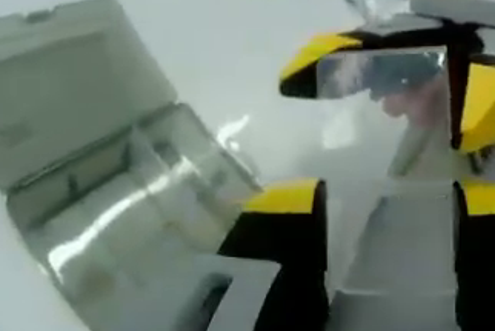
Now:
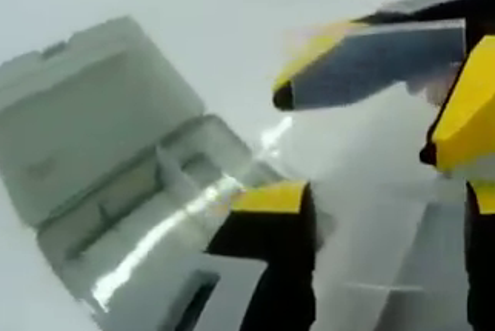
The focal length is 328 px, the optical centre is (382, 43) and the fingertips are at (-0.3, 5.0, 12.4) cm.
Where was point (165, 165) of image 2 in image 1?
[135, 147]
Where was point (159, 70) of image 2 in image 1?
[136, 53]
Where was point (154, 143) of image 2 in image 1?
[130, 125]
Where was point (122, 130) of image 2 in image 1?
[95, 106]
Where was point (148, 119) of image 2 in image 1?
[122, 100]
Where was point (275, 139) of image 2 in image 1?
[234, 133]
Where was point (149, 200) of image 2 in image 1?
[114, 178]
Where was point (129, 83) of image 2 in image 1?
[106, 62]
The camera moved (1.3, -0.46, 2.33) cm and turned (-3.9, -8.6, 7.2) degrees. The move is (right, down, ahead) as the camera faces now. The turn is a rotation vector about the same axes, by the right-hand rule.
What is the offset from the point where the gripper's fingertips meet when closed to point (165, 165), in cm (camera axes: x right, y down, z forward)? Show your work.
Same point in image 1: (135, 147)
Lens distortion: too large to triangulate
Estimated depth ~ 15.9 cm
Right of the camera ~ -13.4 cm
Down from the camera ~ 7.5 cm
Offset = (right, down, depth) - fingertips = (-13.4, 7.5, 15.9) - (-0.3, 5.0, 12.4) = (-13.1, 2.5, 3.5) cm
Is that point where the fingertips would close? no
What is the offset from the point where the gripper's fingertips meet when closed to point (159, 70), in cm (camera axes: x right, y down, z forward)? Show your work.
Same point in image 1: (136, 53)
Lens distortion: too large to triangulate
Estimated depth ~ 21.2 cm
Right of the camera ~ -17.5 cm
Down from the camera ~ 2.1 cm
Offset = (right, down, depth) - fingertips = (-17.5, 2.1, 21.2) - (-0.3, 5.0, 12.4) = (-17.2, -2.9, 8.8) cm
Is that point where the fingertips would close? no
